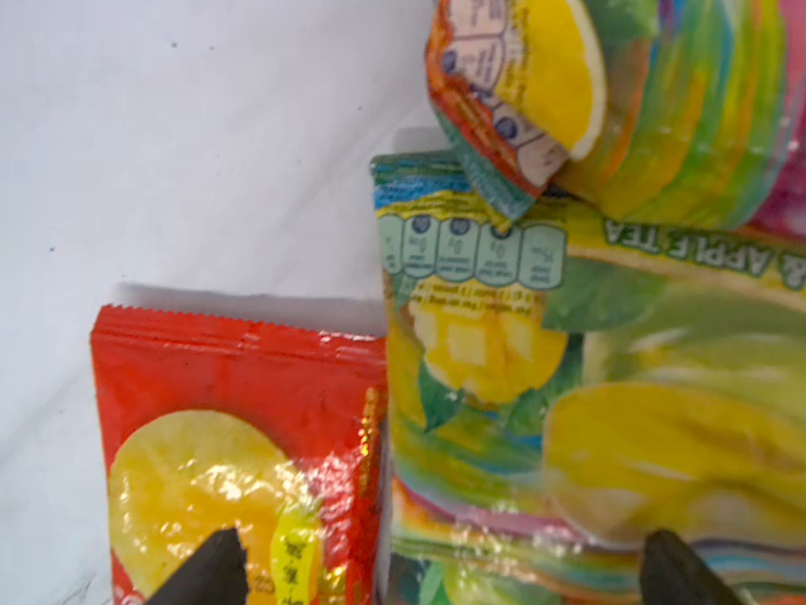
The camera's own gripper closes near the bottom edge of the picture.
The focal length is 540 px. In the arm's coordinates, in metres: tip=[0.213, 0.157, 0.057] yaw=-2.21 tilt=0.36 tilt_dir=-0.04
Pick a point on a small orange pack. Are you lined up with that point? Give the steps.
Small orange pack: at (242, 409)
Spot straight below the gripper: (446, 508)
Gap right in the picture ≈ -0.055 m
Gap up in the picture ≈ 0.008 m
Picture right, in the arm's axes = (cos(yaw), sin(yaw)) = (cos(-2.21), sin(-2.21)) = (-0.597, -0.803)
Picture up, in the arm's axes = (-sin(yaw), cos(yaw)) = (0.803, -0.597)
Move = gap right * picture right + gap up * picture up = -0.055 * (-0.597, -0.803) + 0.008 * (0.803, -0.597) = (0.039, 0.039) m
Target = tip + move = (0.213, 0.157) + (0.039, 0.039) = (0.252, 0.196) m
Distance to move = sqrt(0.039^2 + 0.039^2) = 0.055 m
Lined up (within 0.02 m)? 0.055 >= 0.02, so no
